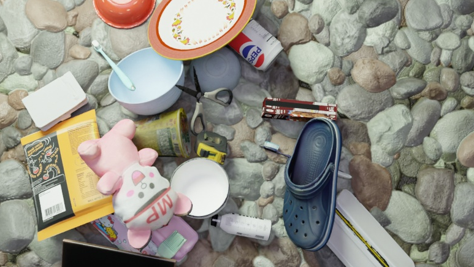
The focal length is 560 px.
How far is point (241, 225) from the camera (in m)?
1.069
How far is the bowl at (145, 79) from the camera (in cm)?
108.8
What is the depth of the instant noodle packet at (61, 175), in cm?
106.3
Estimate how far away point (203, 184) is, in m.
1.040
